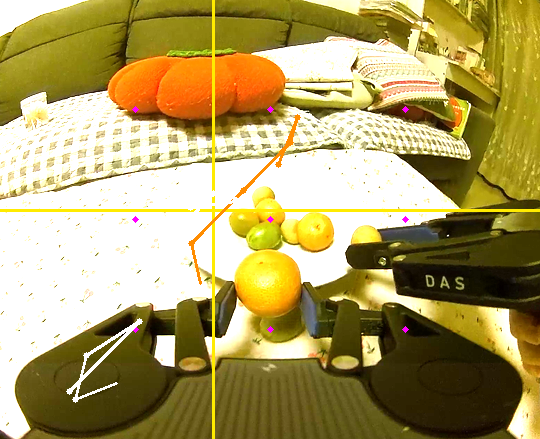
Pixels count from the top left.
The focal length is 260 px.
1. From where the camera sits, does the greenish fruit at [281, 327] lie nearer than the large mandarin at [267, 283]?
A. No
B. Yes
A
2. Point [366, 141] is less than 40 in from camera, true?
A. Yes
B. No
A
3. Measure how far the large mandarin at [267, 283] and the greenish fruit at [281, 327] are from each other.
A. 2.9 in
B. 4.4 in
A
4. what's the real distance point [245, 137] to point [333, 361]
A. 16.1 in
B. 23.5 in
A
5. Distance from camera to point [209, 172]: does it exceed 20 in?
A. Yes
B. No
B
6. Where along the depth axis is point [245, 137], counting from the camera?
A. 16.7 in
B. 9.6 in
A
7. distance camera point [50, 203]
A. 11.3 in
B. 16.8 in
A
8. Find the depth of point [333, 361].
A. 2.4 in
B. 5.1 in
A
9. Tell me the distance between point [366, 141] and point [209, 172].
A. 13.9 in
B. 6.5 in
A
